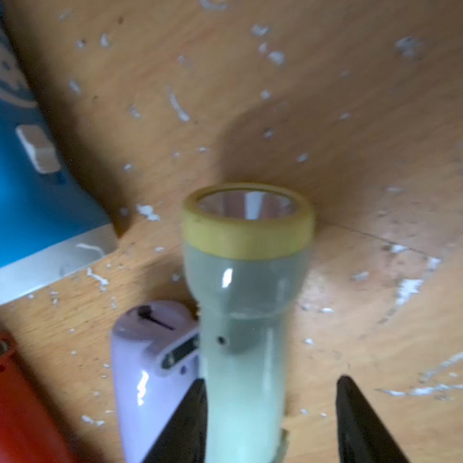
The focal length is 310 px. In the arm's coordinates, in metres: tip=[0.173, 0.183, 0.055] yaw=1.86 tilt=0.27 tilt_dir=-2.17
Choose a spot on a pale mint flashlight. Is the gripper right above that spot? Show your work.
Pale mint flashlight: pixel (251, 270)
Where the gripper would land: (267, 370)
Gap right in the image ≈ -0.004 m
Gap up in the image ≈ 0.037 m
Image right, in the arm's axes = (cos(yaw), sin(yaw)) = (cos(1.86), sin(1.86)) = (-0.285, 0.958)
Image up, in the arm's axes = (-sin(yaw), cos(yaw)) = (-0.958, -0.285)
Move = gap right * image right + gap up * image up = -0.004 * (-0.285, 0.958) + 0.037 * (-0.958, -0.285) = (-0.034, -0.014) m
Target = tip + move = (0.173, 0.183) + (-0.034, -0.014) = (0.139, 0.169) m
Distance to move = sqrt((-0.034)^2 + (-0.014)^2) = 0.037 m
Lined up (within 0.02 m)? 0.037 >= 0.02, so no
